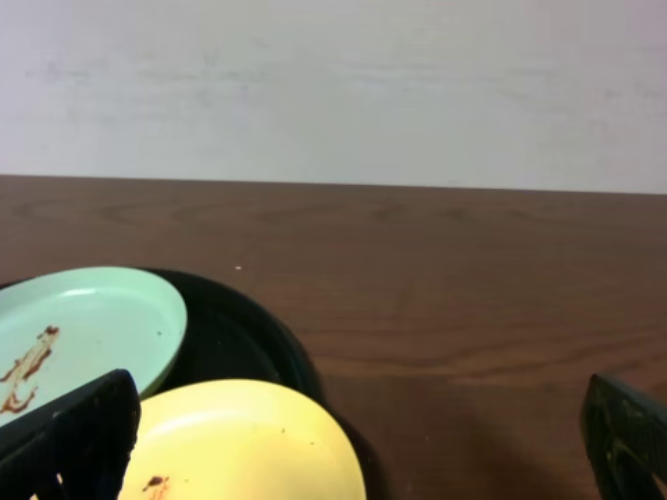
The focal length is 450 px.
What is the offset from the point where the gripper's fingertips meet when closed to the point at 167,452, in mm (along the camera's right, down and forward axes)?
(-99, 81, 166)

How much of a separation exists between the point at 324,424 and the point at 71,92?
1.803 feet

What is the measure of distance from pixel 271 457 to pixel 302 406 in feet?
0.10

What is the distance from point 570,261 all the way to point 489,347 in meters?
0.18

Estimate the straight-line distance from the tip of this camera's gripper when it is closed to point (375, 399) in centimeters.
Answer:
22.2

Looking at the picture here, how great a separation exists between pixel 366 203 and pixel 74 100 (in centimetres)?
39.3

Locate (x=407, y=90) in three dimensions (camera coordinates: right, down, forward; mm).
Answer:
(93, -197, 554)

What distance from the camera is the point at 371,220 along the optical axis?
536mm

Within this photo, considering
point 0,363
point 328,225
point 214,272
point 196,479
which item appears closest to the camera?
point 196,479

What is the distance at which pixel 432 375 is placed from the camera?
1.057 feet

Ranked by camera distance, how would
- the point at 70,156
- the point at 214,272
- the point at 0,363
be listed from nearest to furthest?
the point at 0,363, the point at 214,272, the point at 70,156

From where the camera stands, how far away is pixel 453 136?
580 mm

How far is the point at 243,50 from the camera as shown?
539 mm

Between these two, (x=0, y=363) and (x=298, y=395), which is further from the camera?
(x=0, y=363)

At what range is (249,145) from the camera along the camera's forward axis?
0.60 metres

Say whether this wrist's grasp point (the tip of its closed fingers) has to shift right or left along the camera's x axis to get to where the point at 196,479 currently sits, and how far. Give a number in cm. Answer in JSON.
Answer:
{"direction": "left", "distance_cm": 7.8}

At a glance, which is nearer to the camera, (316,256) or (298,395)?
(298,395)

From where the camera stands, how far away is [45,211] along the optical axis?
55.4 cm

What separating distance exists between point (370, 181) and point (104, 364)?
40.1 centimetres

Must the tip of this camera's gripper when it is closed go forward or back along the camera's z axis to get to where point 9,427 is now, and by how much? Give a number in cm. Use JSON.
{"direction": "back", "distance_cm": 2.4}

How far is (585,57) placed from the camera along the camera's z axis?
20.36 inches

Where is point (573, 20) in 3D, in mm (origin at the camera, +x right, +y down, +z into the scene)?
(275, -264, 499)

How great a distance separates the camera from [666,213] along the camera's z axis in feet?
1.80

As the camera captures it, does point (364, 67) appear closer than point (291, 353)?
No

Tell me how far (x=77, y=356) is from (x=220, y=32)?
387 millimetres

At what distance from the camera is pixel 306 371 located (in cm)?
32.3

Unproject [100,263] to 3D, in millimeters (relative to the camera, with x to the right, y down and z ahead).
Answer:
(-230, 13, 455)
